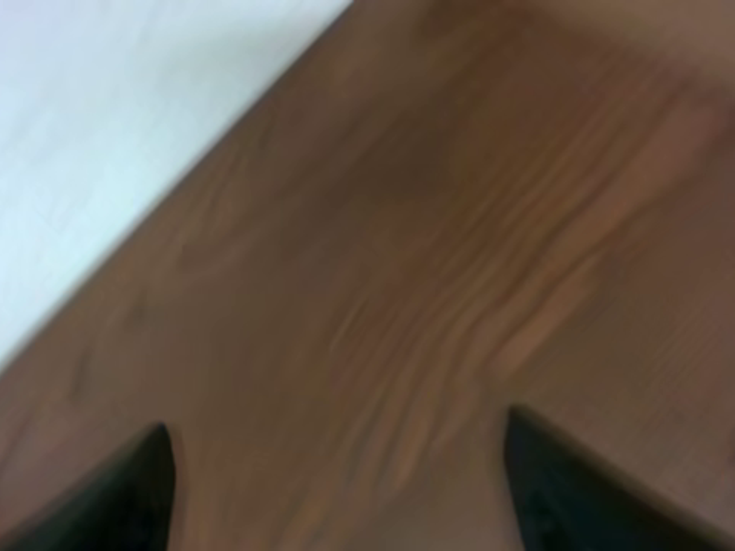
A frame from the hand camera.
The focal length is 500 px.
Quick one: depth of pixel (689, 389), in centimeters? Reply in plain English. Roughly 34.1 centimeters from the viewpoint.
Quick one: depth of pixel (715, 407), in centimeters? Reply in plain English. Roughly 33.5 centimeters from the viewpoint.
Quick one: depth of pixel (66, 138), in centimeters? Reply in plain English. Roughly 37.4 centimeters from the viewpoint.
Quick one: depth of pixel (362, 72), in centimeters? Reply in plain English. Roughly 48.3 centimeters from the viewpoint.
Quick one: depth of pixel (636, 43), in centimeters? Reply in plain English. Roughly 42.1 centimeters from the viewpoint.
